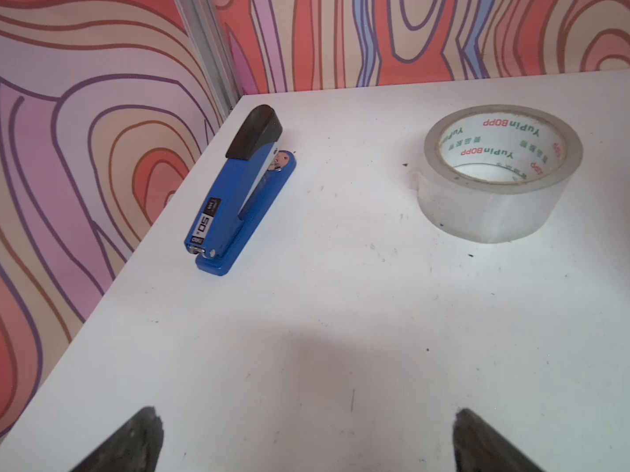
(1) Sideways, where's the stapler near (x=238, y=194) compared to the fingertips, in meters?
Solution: Maybe 0.054 meters left.
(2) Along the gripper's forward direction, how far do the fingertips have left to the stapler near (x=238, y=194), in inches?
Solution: Around 7.3 inches forward.
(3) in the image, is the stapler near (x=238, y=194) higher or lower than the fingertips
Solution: In the image, the stapler near (x=238, y=194) appears higher than the fingertips.
